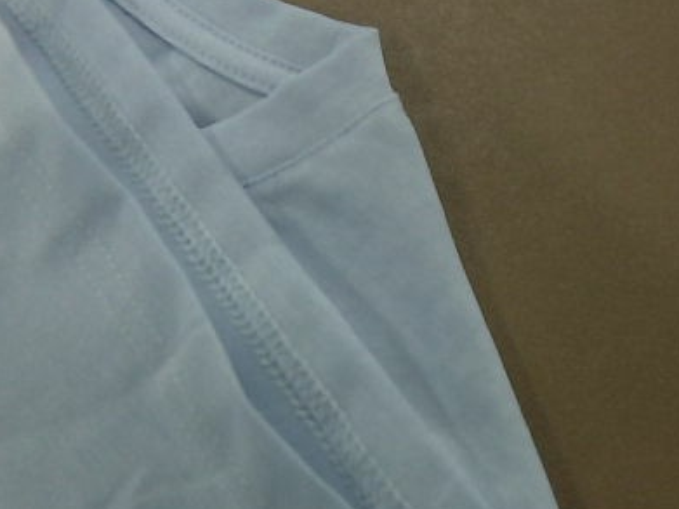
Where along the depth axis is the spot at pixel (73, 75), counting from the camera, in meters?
0.205 m

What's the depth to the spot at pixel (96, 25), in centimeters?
20.7 cm

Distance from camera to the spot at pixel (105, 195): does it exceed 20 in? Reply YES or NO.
NO

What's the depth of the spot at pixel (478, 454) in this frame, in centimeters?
16.0 cm

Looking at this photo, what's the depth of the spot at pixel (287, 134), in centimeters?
19.0 cm

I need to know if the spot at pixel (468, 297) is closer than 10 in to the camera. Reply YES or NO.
YES

